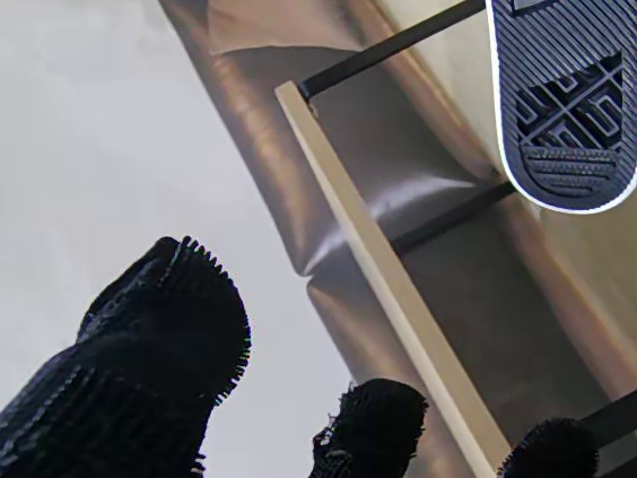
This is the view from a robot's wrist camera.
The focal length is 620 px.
[request] In this picture, how far from the camera is the surface at column 245, row 37 in inches?
[reply] 28.7 inches
[request] Which is the more faraway one, the surface at column 12, row 74 or the surface at column 234, row 425?
[reply] the surface at column 12, row 74
[request] Work out how far the surface at column 451, row 61 is from the camera's viewpoint. Use inches.
[reply] 22.8 inches
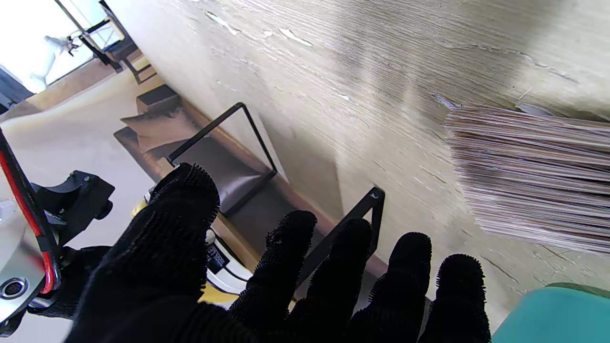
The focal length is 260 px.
[request] In this picture, how far from the camera is the surface at column 238, row 172 in inches?
[reply] 24.1 inches
[request] Which is the more faraway one, the surface at column 392, row 153 or the surface at column 532, row 233?
[reply] the surface at column 392, row 153
[request] Work out how far the surface at column 475, row 236 is from the camera's viewpoint. Use inches.
[reply] 8.8 inches
